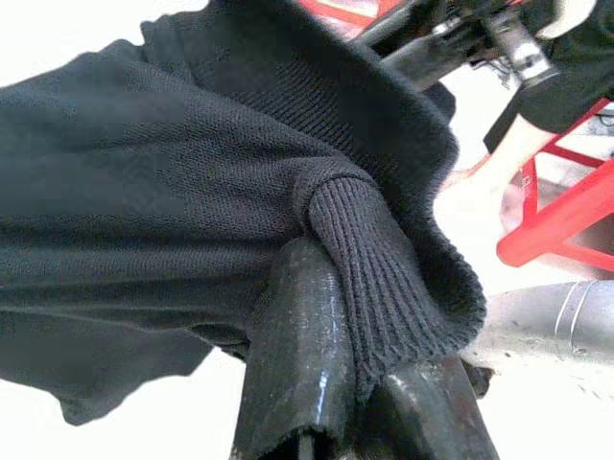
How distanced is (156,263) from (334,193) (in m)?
0.052

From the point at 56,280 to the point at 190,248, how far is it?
0.038m

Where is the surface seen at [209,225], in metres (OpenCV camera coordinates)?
(-0.025, -0.001, 0.095)

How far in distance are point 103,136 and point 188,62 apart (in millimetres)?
34

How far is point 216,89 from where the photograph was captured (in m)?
0.112

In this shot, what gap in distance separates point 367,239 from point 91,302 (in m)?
0.084

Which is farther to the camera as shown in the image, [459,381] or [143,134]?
[143,134]

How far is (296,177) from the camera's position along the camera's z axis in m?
0.088

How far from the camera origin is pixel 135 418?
0.699m

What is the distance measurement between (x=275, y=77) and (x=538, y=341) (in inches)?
13.46

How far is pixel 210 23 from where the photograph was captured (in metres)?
0.114

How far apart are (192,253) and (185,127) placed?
0.033m

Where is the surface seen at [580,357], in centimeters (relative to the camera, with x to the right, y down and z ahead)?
(21.5, 10.4, 30.9)

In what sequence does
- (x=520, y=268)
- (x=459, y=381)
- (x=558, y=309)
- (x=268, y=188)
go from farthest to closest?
(x=520, y=268) → (x=558, y=309) → (x=268, y=188) → (x=459, y=381)

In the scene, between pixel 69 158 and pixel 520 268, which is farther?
pixel 520 268

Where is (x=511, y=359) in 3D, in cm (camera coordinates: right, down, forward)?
(19.4, 12.8, 37.6)

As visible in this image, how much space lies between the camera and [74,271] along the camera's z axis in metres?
0.100

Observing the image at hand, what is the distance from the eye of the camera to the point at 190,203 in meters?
0.097

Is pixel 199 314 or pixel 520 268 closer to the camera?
pixel 199 314

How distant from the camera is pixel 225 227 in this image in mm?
95

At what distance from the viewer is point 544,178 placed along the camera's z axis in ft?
3.612

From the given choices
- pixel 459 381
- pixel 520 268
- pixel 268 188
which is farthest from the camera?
pixel 520 268

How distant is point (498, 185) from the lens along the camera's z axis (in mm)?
931
